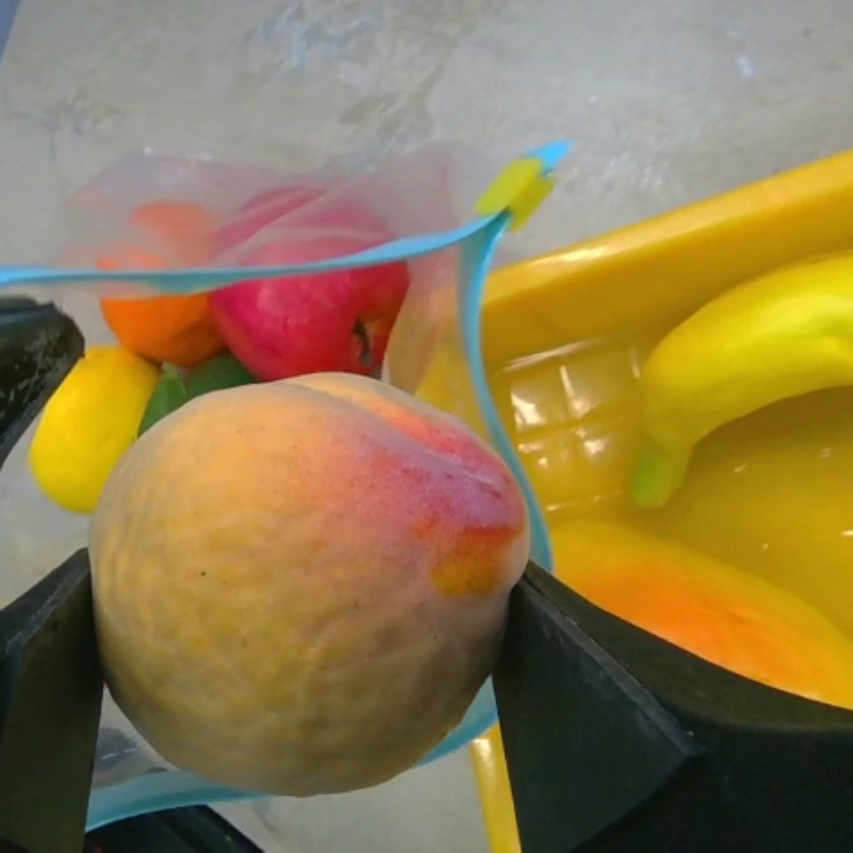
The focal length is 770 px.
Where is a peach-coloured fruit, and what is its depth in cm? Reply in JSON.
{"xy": [311, 523], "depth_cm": 10.6}
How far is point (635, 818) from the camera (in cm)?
8.1
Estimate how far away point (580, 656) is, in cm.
9.6
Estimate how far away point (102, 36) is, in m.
0.44
